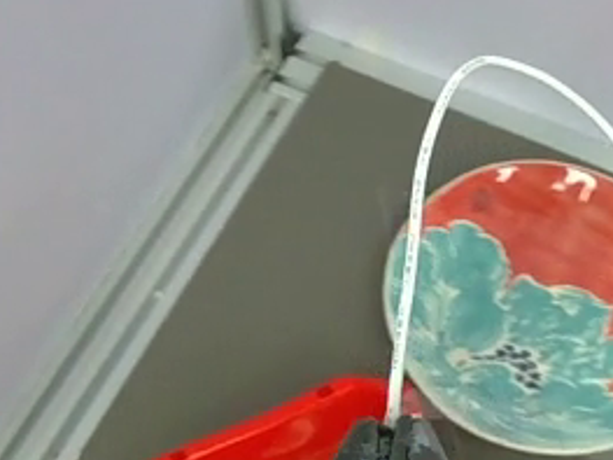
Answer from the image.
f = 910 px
Question: The surface at [168, 307] is how far from the camera?
1. 641 mm 2. 137 mm 3. 1386 mm 4. 296 mm
Answer: 1

Question: In this picture, how far from the camera is the surface at [182, 405]?
1. 166 mm 2. 392 mm 3. 601 mm 4. 255 mm
Answer: 3

Question: Can you measure the surface at [150, 64] to the surface at [31, 451]?
1. 35 mm 2. 272 mm 3. 138 mm 4. 70 mm
Answer: 2

Question: Say the depth of the surface at [518, 428].
1. 4285 mm 2. 2169 mm 3. 556 mm 4. 1098 mm
Answer: 3

Question: How far does the surface at [150, 64] lie from the point of view of this shot?
1. 646 mm 2. 1338 mm
Answer: 1

Question: how far away is the surface at [360, 342] from the camera in this shot
1. 334 mm 2. 618 mm
Answer: 2

Question: How far off is the surface at [192, 372] from whoever took this picture?
1. 958 mm 2. 613 mm
Answer: 2

